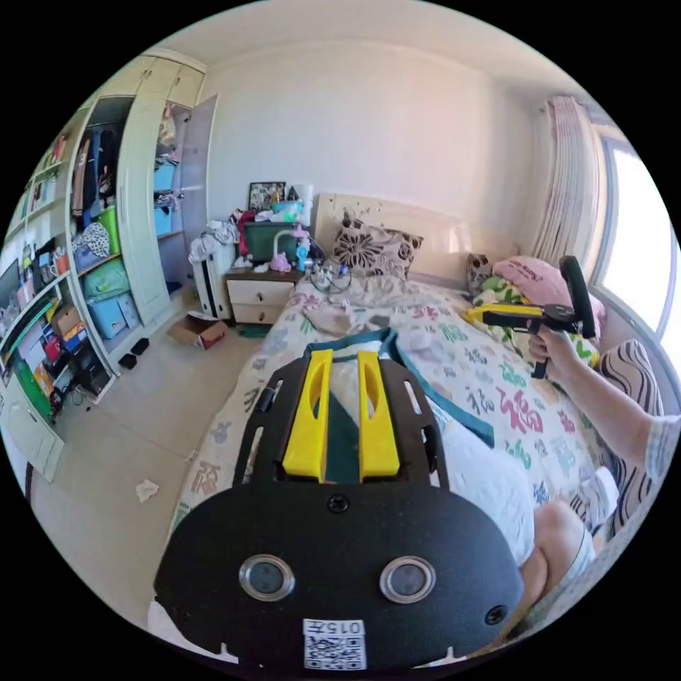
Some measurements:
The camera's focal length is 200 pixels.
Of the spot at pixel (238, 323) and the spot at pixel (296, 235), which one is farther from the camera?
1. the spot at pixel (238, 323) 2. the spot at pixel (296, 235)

1

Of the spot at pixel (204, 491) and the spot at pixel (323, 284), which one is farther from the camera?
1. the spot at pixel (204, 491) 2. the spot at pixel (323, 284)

2

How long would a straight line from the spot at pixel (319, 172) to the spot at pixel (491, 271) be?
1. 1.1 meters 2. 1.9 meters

2

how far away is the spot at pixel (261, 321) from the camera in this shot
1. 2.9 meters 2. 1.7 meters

2

